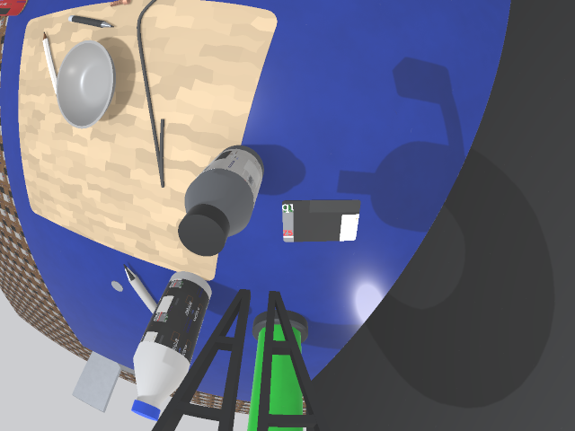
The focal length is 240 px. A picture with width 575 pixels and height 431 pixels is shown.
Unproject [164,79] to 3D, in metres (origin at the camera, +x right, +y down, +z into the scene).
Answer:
(-0.121, -0.134, 0.192)

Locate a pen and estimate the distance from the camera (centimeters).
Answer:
[92,23], 14.2 centimeters

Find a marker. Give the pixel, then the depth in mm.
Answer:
(140,289), 323 mm

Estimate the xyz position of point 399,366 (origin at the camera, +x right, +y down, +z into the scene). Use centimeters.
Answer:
(19.5, 26.4, 33.5)

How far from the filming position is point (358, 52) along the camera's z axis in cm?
18.1

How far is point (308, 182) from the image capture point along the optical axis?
24.8cm

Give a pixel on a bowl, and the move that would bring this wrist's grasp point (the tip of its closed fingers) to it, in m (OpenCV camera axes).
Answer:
[85,83], offset (-0.218, -0.186, 0.076)

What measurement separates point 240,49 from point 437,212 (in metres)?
0.283

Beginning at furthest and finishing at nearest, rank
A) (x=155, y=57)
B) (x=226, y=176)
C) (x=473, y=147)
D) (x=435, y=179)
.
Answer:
(x=473, y=147), (x=435, y=179), (x=155, y=57), (x=226, y=176)

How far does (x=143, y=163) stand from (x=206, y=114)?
96 millimetres

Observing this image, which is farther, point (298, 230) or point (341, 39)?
point (298, 230)

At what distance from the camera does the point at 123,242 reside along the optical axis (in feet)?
0.963

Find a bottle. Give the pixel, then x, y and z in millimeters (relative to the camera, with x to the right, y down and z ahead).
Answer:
[221, 200], at (-41, -9, 147)

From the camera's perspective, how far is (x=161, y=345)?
211 millimetres

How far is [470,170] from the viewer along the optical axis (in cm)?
29.7

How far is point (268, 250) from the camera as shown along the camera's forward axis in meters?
0.292

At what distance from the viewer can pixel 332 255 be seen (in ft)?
0.967

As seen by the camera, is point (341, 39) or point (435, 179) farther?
point (435, 179)

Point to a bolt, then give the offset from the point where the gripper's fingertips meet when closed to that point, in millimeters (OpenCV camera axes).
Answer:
[120,3], offset (-159, -254, 33)

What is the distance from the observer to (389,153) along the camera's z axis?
0.229 metres

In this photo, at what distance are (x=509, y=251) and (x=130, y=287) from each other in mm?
559

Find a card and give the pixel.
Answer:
(320,220)

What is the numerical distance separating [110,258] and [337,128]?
1.231ft
